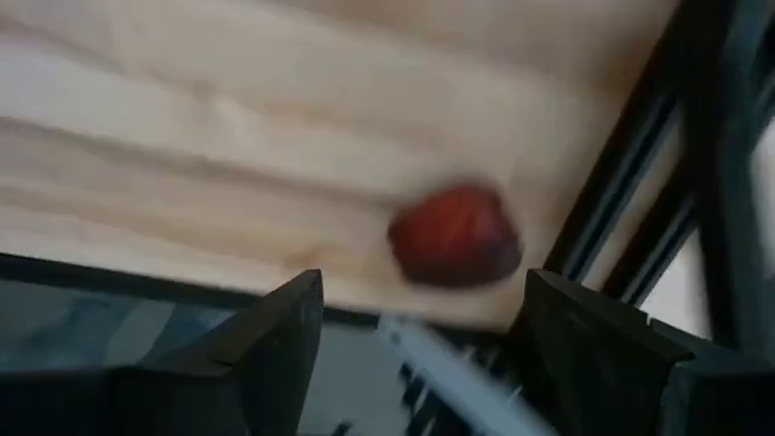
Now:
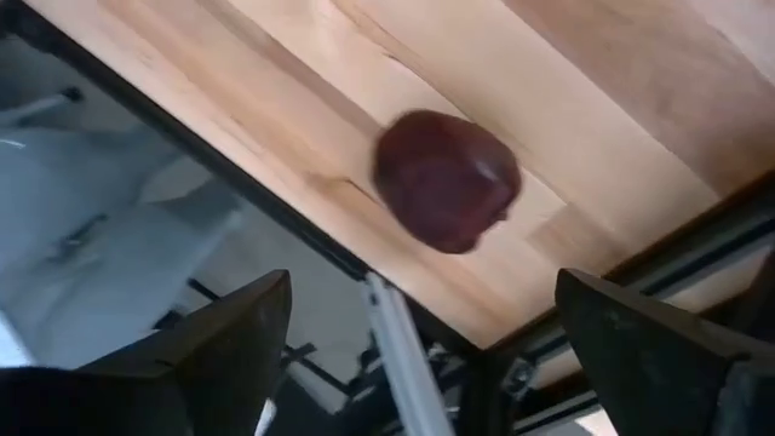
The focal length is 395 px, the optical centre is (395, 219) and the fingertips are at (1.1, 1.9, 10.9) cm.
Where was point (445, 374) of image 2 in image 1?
[490, 366]
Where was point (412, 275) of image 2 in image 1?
[422, 300]
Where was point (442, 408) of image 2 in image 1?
[508, 397]
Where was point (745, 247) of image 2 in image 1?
[662, 130]
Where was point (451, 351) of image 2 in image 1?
[482, 346]
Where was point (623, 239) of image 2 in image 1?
[566, 181]
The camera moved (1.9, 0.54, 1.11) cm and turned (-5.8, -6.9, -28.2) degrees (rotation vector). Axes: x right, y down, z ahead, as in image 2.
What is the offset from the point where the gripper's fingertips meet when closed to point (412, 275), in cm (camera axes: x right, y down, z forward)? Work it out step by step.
Same point in image 1: (422, 300)
Lens distortion: small
Corrected for the turn = (422, 300) rotated by (5.8, 6.9, 28.2) degrees = (436, 276)
Shift in x = 436 - 412 = 24 px
Pixels from centre = 436 - 395 = 41 px
Depth = (focal length * move right - pixels from centre * move ahead) / shift = (395 * 1.9 - 41 * 1.11) / 24 = (750.5 - 45.51) / 24 = 704.99 / 24 = 29.4 cm
Right of the camera = (x - centre x) * depth / focal length = (412 - 395) * 29.4 / 395 = 1.3 cm
Down from the camera = (y - centre y) * depth / focal length = (275 - 219) * 29.4 / 395 = 4.2 cm
From the fingertips = (right, down, depth) - fingertips = (1.3, 4.2, 29.4) - (1.1, 1.9, 10.9) = (0.2, 2.3, 18.5) cm
If I closed now, would that point be between the fingertips? no
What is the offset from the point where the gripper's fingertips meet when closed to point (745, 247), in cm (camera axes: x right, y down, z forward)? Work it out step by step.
Same point in image 1: (662, 130)
Lens distortion: small
Corrected for the turn = (662, 130) rotated by (5.8, 6.9, 28.2) degrees = (762, 244)
Shift in x = 762 - 745 = 17 px
Pixels from centre = 762 - 395 = 367 px
Depth = (focal length * move right - pixels from centre * move ahead) / shift = (395 * 1.9 - 367 * 1.11) / 17 = (750.5 - 407.37) / 17 = 343.13 / 17 = 20.2 cm
Right of the camera: about 18.1 cm
Down from the camera: about 1.5 cm
From the fingertips = (right, down, depth) - fingertips = (18.1, 1.5, 20.2) - (1.1, 1.9, 10.9) = (17.0, -0.4, 9.3) cm
If I closed now, would that point be between the fingertips? no
